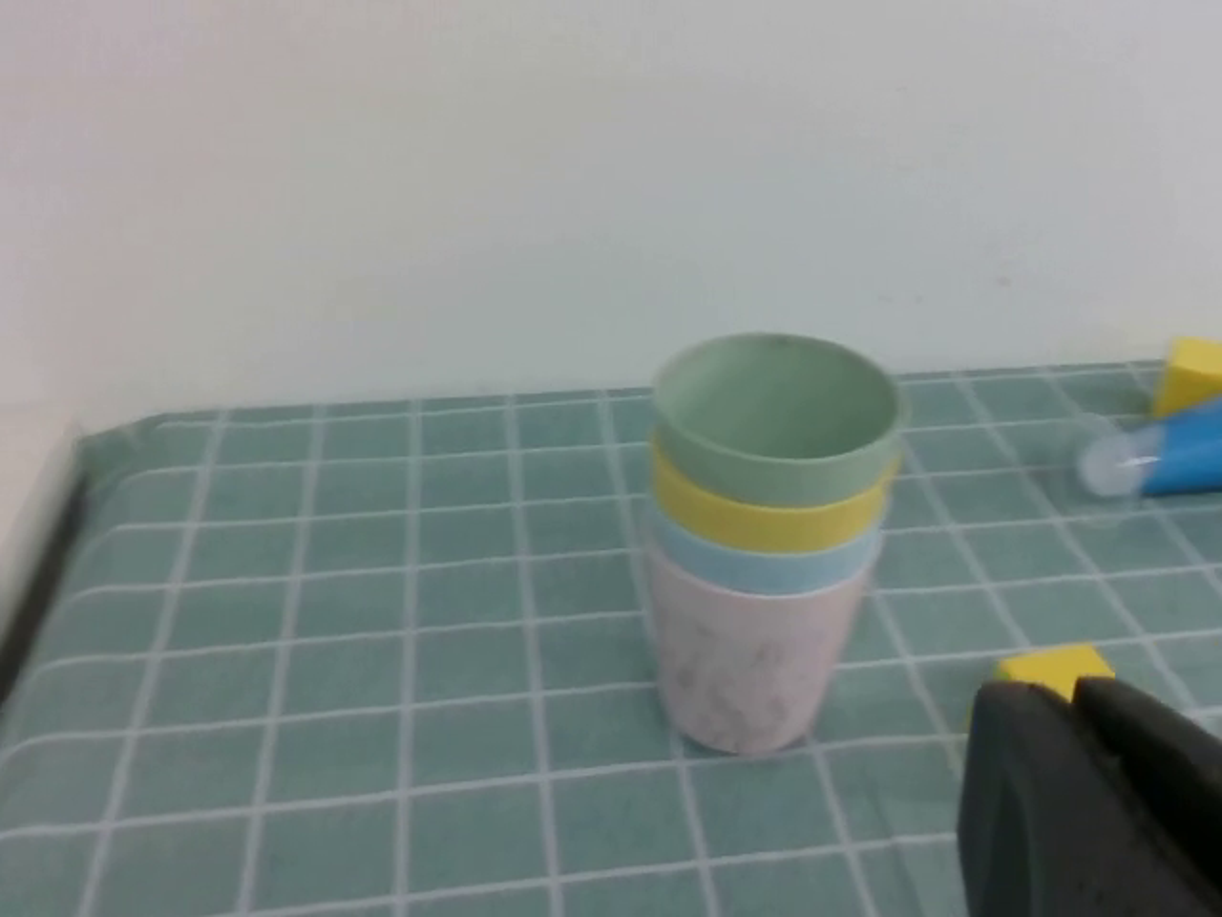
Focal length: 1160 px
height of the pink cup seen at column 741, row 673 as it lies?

8.4 cm

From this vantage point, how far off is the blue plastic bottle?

55.7 cm

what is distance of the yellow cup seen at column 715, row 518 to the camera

35.6 cm

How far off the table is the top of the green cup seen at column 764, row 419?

14.3 cm

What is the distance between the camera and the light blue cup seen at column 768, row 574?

36.2 cm

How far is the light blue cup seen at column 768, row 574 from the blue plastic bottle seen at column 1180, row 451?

29.8 cm

